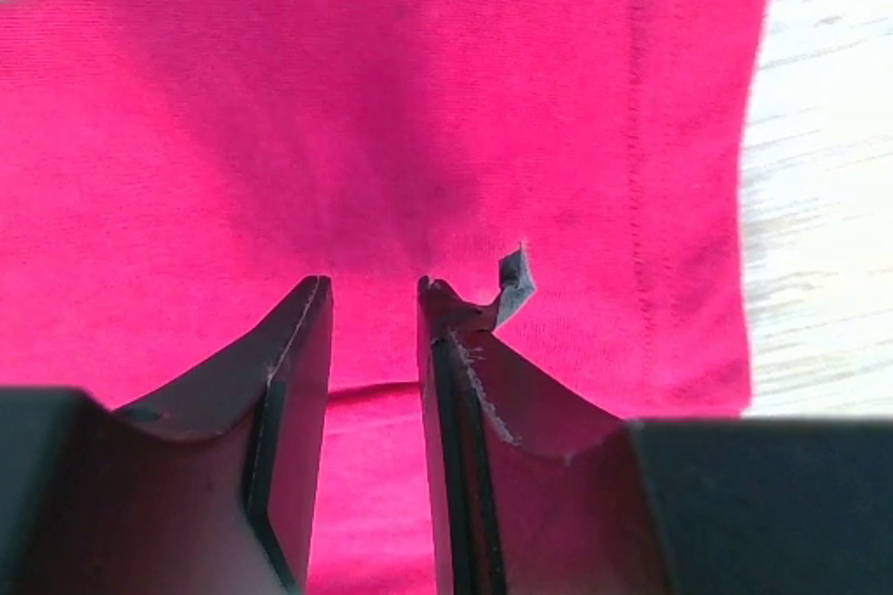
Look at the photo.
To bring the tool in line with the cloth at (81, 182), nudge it left.
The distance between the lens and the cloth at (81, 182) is 14.9 cm.
